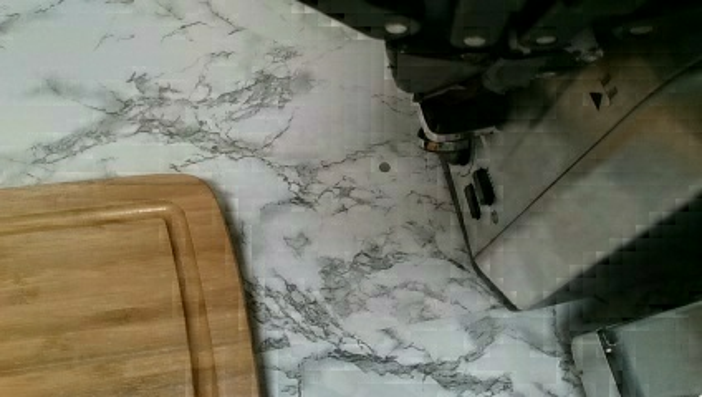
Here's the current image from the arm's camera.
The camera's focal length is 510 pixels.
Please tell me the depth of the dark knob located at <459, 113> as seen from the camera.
200 mm.
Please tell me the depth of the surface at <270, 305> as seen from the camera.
250 mm.
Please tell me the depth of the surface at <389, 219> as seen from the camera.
273 mm.
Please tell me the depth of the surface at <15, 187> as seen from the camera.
243 mm.
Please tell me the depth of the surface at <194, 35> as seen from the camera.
311 mm.
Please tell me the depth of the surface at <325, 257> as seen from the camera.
262 mm.
